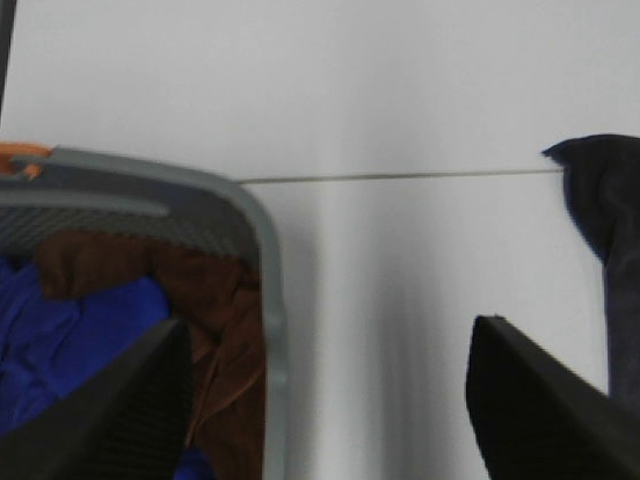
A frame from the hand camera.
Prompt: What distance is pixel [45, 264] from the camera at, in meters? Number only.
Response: 0.406

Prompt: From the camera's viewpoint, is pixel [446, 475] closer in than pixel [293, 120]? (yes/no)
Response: Yes

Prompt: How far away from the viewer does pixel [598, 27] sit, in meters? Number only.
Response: 0.530

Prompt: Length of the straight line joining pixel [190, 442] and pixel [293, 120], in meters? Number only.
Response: 0.276

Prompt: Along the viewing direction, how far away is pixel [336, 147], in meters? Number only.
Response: 0.502

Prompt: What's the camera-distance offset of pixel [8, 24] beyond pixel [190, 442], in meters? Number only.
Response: 0.153

